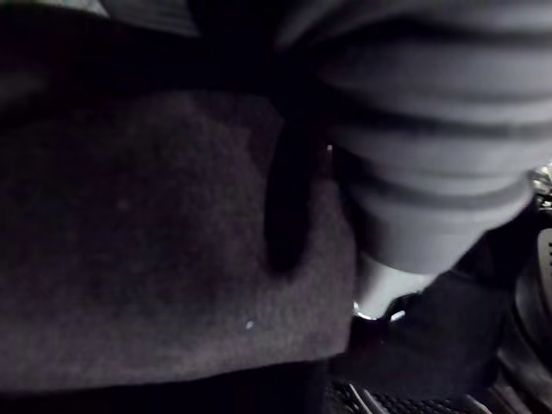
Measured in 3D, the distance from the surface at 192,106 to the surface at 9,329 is 5.1 cm.
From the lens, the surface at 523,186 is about 7.2 cm away.
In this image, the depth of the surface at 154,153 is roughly 5.9 cm.
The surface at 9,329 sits 4.0 cm from the camera.
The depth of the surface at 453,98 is 5.6 cm.
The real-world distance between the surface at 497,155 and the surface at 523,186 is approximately 2.0 cm.
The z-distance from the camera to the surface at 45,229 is 4.5 cm.
